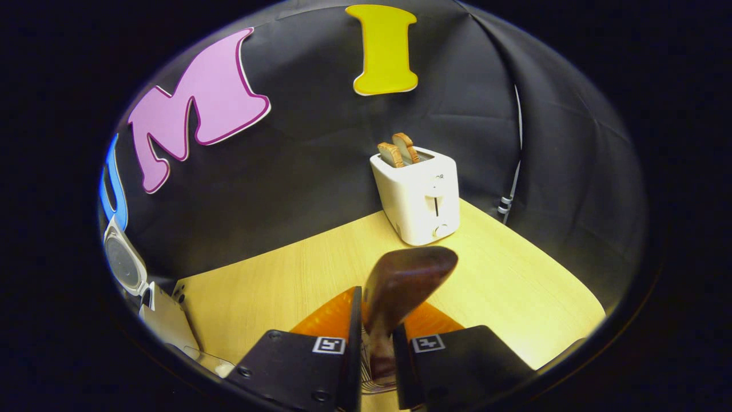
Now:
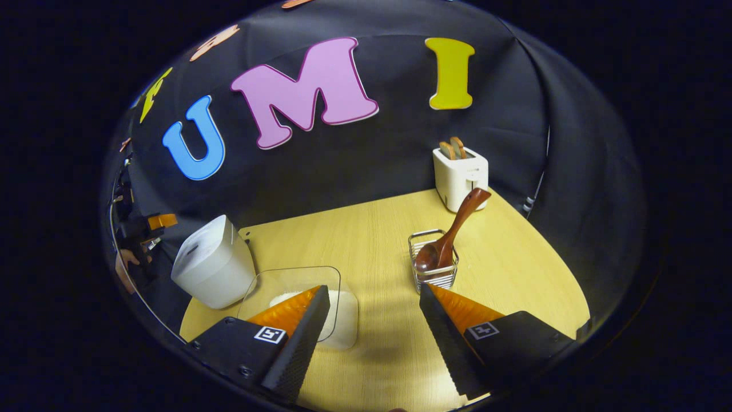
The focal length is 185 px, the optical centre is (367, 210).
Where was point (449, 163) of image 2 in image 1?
[394, 173]
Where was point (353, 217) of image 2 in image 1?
[277, 267]
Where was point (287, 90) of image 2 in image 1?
[162, 109]
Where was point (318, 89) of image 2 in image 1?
[191, 99]
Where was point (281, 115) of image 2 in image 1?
[157, 145]
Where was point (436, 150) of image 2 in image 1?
[374, 156]
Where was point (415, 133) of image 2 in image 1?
[340, 136]
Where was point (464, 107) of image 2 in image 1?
[406, 90]
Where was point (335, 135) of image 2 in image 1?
[224, 159]
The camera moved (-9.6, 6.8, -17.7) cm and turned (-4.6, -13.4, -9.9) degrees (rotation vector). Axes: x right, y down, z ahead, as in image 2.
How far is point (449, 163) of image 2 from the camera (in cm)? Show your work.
Match in image 1: (394, 173)
Lens distortion: too large to triangulate
Depth ~ 43.4 cm
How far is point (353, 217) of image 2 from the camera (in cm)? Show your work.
Match in image 1: (277, 267)
Lens distortion: too large to triangulate
Depth ~ 62.0 cm
